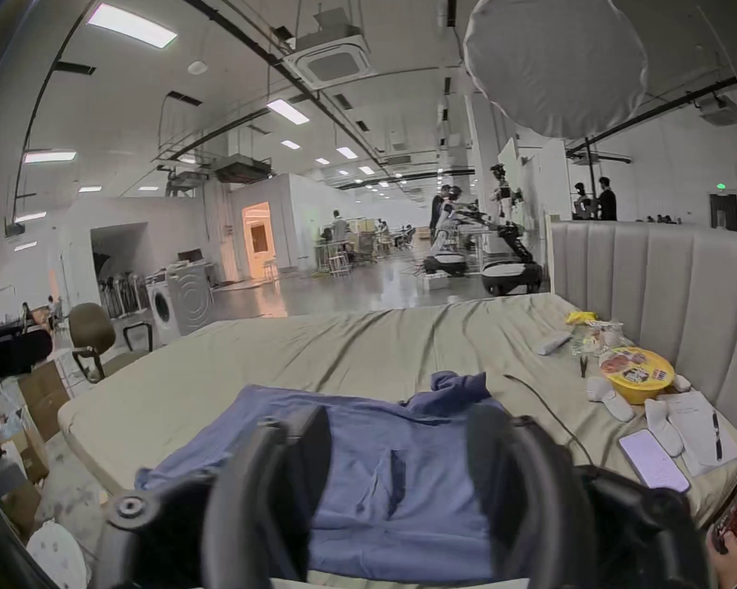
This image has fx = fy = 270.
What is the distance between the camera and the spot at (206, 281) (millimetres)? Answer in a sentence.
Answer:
The camera sees the spot at (206, 281) at a depth of 2802 mm.
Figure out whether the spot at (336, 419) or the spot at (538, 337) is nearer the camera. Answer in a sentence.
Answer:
Between the spot at (538, 337) and the spot at (336, 419), the lens is nearest to the spot at (336, 419).
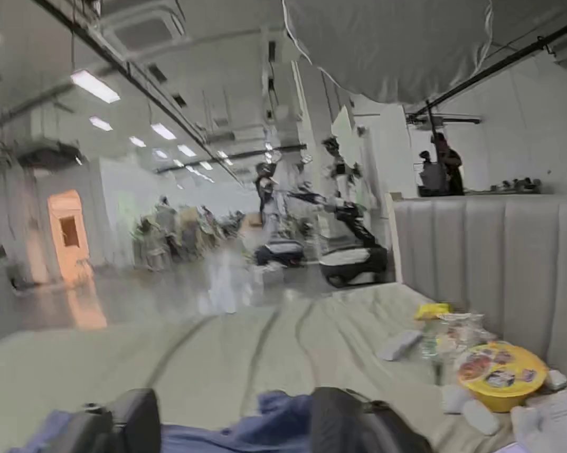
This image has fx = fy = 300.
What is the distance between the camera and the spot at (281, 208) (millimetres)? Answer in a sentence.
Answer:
The camera sees the spot at (281, 208) at a depth of 4438 mm.
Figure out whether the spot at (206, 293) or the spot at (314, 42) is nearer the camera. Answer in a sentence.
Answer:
Between the spot at (314, 42) and the spot at (206, 293), the lens is nearest to the spot at (314, 42).
